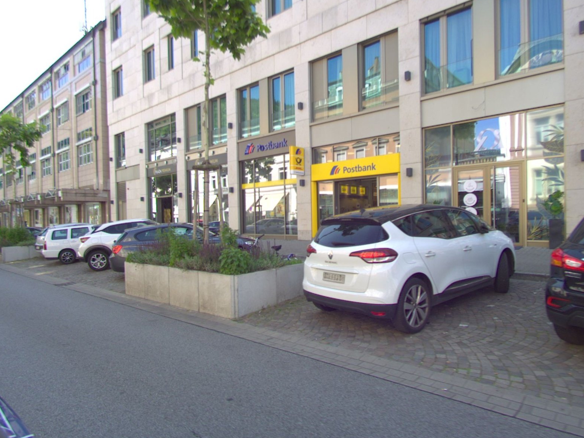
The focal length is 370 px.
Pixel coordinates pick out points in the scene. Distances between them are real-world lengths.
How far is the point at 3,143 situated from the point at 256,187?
1255cm

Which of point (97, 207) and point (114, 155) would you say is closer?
point (114, 155)

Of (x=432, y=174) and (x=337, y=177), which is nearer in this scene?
(x=432, y=174)

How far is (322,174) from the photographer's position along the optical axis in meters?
15.6

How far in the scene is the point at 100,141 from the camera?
30.1 meters

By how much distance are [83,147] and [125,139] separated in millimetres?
7902

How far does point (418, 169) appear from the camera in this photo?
1291 cm

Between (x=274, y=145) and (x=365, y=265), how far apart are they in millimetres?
13530

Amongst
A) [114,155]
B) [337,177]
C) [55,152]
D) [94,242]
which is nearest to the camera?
[94,242]

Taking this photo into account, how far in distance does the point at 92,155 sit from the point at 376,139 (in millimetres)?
26300

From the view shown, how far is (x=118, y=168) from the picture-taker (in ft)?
96.2

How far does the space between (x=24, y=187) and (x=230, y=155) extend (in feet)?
128

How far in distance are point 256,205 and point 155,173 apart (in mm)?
10038

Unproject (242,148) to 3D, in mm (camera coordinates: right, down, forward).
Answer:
(-2509, -3504, 19080)

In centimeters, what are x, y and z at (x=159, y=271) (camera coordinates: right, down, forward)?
(-262, 100, 736)

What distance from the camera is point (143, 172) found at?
2601 cm

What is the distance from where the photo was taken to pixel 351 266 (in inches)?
192

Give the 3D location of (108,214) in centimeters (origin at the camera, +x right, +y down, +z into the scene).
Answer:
(-1491, -33, 3029)

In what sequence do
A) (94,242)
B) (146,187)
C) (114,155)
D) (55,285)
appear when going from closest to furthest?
1. (55,285)
2. (94,242)
3. (146,187)
4. (114,155)

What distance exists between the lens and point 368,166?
14.2 meters

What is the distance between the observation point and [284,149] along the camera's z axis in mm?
17109

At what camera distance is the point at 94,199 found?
1161 inches

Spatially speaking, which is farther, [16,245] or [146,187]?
[146,187]
